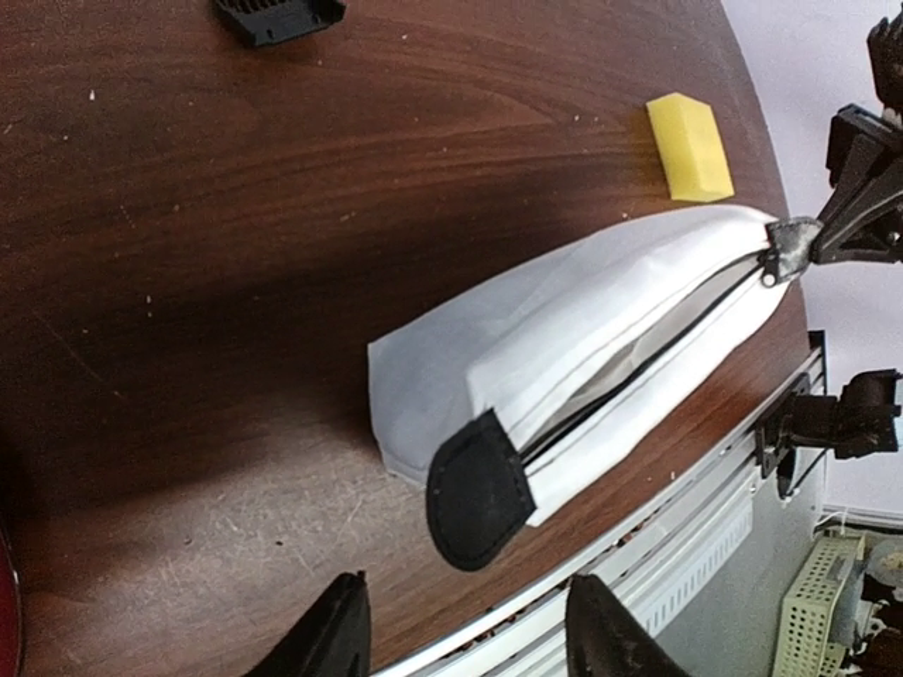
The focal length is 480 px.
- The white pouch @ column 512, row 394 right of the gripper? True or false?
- True.
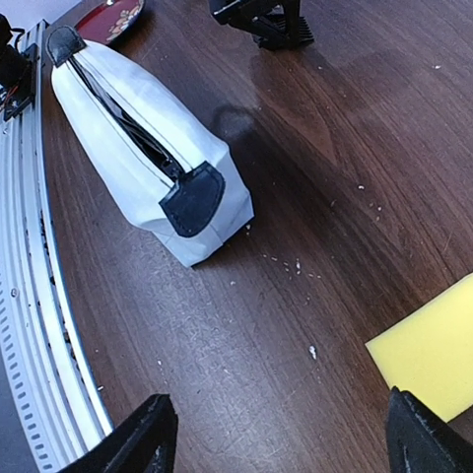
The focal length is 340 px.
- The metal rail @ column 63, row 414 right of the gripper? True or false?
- False.
